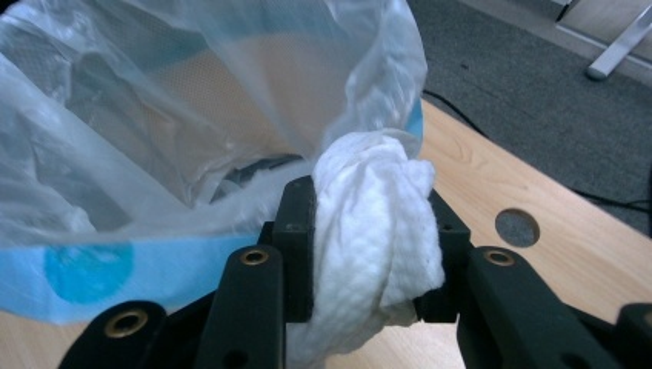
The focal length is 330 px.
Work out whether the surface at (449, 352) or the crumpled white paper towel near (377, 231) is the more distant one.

I think the surface at (449, 352).

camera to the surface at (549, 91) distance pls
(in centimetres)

124.7 cm, roughly.

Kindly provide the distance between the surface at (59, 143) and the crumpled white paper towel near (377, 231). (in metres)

I get 0.214 m.

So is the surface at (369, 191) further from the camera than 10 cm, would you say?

No.

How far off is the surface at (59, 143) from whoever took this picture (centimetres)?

Estimated at 20.0 cm.

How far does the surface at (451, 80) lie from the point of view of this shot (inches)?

It's 51.8 in away.

